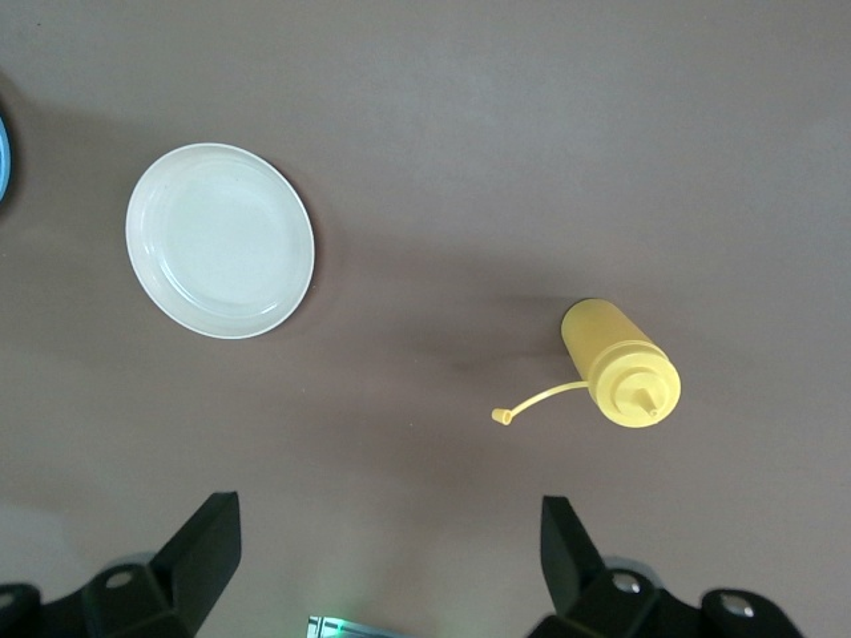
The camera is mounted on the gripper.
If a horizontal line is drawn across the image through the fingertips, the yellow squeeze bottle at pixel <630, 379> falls above it.
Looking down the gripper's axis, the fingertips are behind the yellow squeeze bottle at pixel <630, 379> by 0.21 m.
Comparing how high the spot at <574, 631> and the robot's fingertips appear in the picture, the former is lower.
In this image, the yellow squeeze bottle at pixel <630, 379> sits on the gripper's right.
